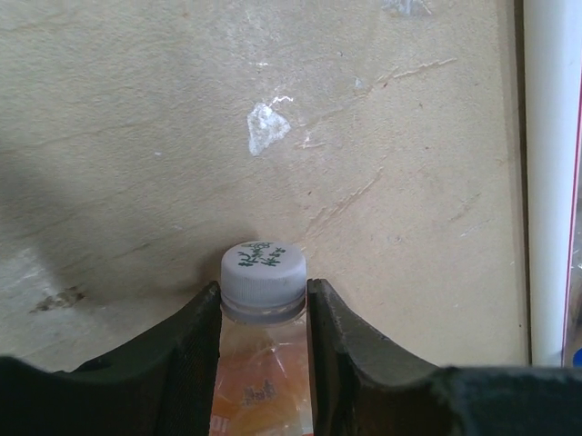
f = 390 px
Input: Which one is more in the foreground, the point at (x=494, y=268) or the point at (x=381, y=313)?
Output: the point at (x=381, y=313)
Input: Looking at this photo, what's the depth of the point at (x=351, y=203)? [centimeters]
Output: about 17.3 cm
Input: Figure out whether the point at (x=262, y=335) or the point at (x=284, y=87) is nearer the camera.
Output: the point at (x=284, y=87)
Input: Tell me how far into the scene the point at (x=411, y=235) sits, measured from the camera. [centimeters]
Output: about 20.5 cm
Input: what depth is the point at (x=570, y=238) at
[centimeters]
Output: about 24.6 cm
